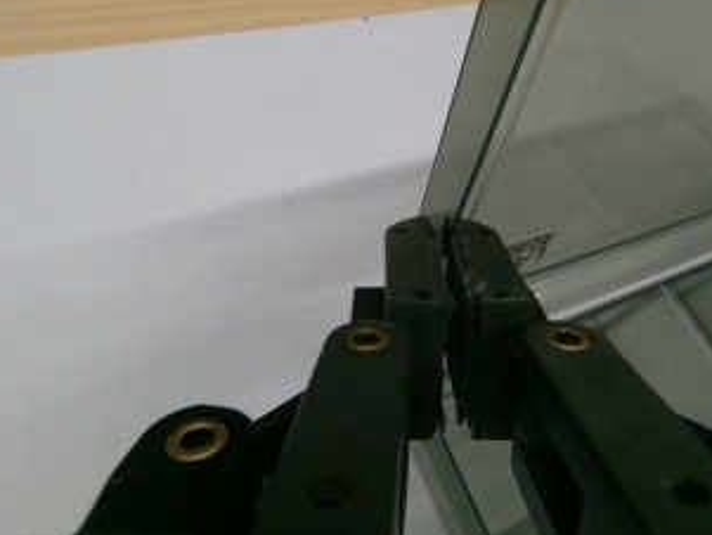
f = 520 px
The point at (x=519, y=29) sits 89 millimetres from the camera.
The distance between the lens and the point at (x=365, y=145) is 242 millimetres.
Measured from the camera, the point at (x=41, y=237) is 201 millimetres away.
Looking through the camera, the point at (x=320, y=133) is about 242 millimetres away.
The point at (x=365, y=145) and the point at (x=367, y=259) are 61 millimetres apart.
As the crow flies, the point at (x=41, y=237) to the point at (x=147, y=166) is 48 millimetres.
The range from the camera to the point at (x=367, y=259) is 212 millimetres.
